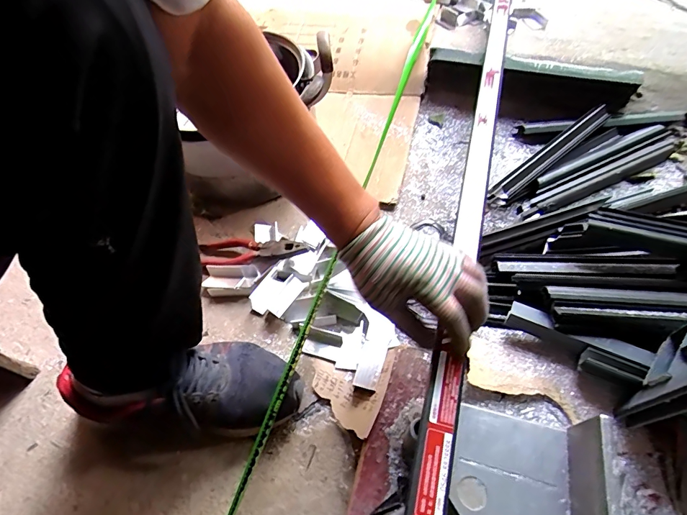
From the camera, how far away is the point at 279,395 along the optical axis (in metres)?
0.49

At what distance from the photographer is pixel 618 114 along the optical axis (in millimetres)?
744

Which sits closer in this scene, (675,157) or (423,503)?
(423,503)

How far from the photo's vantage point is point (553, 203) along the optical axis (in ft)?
2.13

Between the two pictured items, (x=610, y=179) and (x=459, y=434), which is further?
(x=610, y=179)

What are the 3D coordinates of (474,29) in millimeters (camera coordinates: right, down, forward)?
(307, -537, 952)

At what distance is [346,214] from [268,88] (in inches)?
5.13

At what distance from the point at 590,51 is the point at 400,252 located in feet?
2.69

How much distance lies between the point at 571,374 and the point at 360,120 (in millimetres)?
594

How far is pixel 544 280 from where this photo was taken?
528 mm

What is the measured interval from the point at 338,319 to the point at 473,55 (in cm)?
57.0

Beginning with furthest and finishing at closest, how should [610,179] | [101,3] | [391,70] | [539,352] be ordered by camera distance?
[391,70], [610,179], [539,352], [101,3]

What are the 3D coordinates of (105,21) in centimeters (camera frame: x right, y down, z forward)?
(-11.4, -11.4, 19.5)

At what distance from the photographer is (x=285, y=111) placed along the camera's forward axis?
1.169 ft

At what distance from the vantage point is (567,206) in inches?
25.55

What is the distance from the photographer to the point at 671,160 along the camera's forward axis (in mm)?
720

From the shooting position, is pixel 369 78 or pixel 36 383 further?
pixel 369 78

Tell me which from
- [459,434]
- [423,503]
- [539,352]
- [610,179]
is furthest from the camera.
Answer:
[610,179]

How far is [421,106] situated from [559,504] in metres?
0.73

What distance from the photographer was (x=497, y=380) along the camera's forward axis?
0.48m

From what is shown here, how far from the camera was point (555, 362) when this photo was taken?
19.70 inches

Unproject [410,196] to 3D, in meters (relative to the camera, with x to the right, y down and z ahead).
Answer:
(0.117, -0.109, 0.715)
